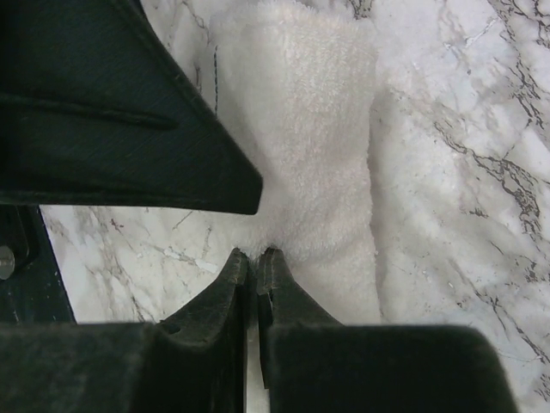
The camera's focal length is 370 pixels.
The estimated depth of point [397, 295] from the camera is 18.7 centimeters.
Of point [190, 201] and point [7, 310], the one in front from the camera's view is point [190, 201].
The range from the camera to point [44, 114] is 9.3 centimeters.
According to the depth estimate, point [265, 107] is 13.3 centimeters from the camera.
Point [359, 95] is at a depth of 15.3 centimeters.
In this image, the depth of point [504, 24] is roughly 17.2 centimeters.
